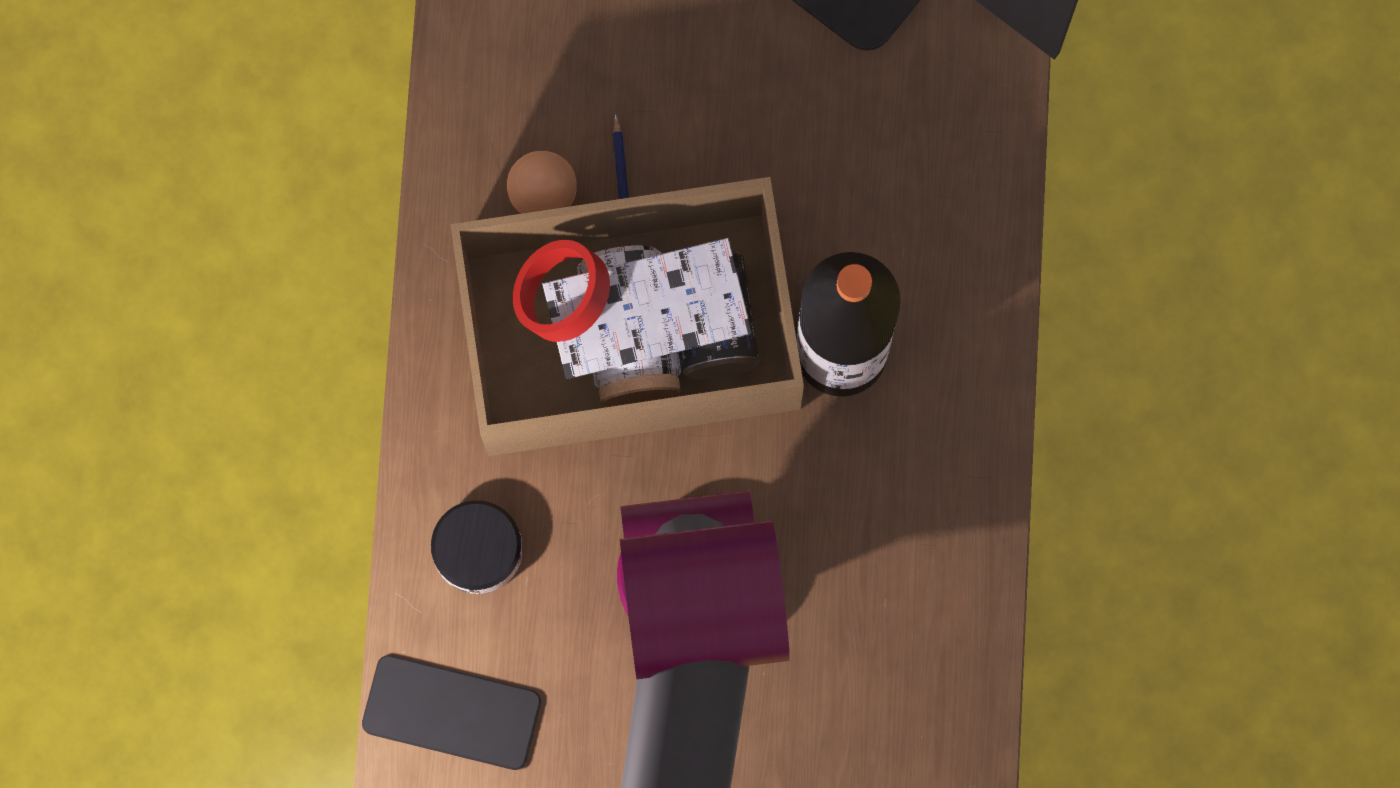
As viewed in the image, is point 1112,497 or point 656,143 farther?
point 1112,497

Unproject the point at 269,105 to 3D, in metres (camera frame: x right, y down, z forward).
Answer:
(-0.530, -0.355, 4.310)

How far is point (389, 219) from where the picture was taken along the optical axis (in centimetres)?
428.3

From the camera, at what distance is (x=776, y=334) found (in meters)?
3.34

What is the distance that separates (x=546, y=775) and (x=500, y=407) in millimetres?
352

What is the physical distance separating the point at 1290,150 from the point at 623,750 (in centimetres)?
144.2

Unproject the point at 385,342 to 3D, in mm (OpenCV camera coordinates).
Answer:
(-382, -63, 4255)

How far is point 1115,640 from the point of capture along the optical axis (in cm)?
418.5

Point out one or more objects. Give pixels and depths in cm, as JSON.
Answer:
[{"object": "ball", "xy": [541, 182], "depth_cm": 330.6}, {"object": "pen", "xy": [620, 161], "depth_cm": 336.8}]

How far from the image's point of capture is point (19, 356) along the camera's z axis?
13.953ft

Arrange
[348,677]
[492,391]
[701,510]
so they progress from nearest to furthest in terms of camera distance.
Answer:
1. [701,510]
2. [492,391]
3. [348,677]

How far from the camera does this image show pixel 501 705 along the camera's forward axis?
3.27 metres

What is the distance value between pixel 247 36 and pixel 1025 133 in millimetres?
1301

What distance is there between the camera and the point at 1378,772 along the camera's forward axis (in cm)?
415.5

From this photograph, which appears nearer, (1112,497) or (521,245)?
(521,245)

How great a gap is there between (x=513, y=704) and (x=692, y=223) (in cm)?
49.0

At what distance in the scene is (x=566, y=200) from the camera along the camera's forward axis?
10.899ft

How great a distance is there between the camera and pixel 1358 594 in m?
4.19
